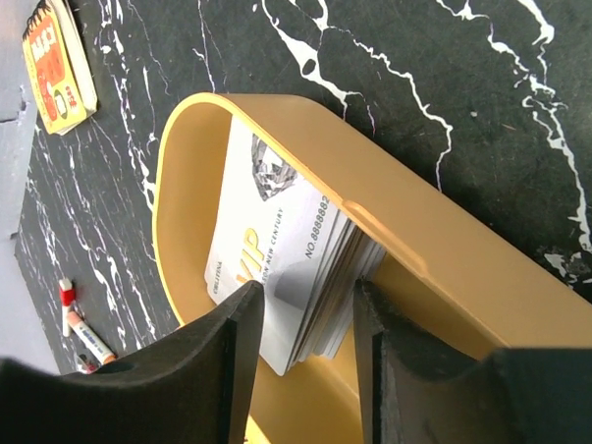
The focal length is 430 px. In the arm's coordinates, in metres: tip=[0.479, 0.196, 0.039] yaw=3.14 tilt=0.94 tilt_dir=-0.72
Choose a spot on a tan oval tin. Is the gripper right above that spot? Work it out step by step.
Tan oval tin: pixel (421, 237)
Where the gripper would land: (306, 290)
Error right in the image ≈ 0.053 m
Error up in the image ≈ 0.034 m
Image right, in the arm's axes = (cos(yaw), sin(yaw)) = (cos(3.14), sin(3.14)) = (-1.000, 0.002)
Image up, in the arm's axes = (-sin(yaw), cos(yaw)) = (-0.002, -1.000)
Move = error right × image right + error up × image up = 0.053 × (-1.000, 0.002) + 0.034 × (-0.002, -1.000) = (-0.053, -0.034) m
Goal = tip + move = (0.479, 0.196) + (-0.053, -0.034) = (0.426, 0.162) m
Distance to move = √((-0.053)² + (-0.034)²) = 0.063 m
Lined up (within 0.02 m)? 0.063 ≥ 0.02, so no
